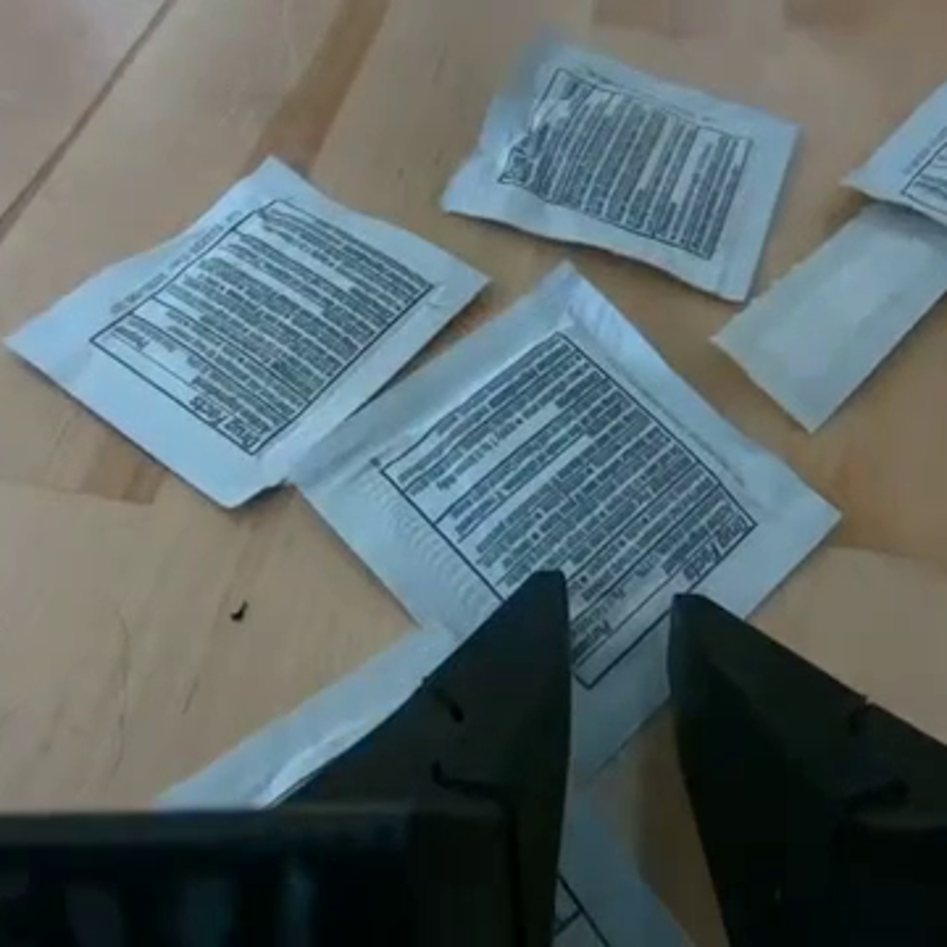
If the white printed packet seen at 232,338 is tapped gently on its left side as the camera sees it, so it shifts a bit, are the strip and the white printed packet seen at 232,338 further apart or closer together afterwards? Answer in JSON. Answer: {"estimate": "closer together"}
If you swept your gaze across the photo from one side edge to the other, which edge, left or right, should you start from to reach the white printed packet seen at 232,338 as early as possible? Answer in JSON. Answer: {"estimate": "left"}
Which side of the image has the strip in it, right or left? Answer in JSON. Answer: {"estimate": "right"}
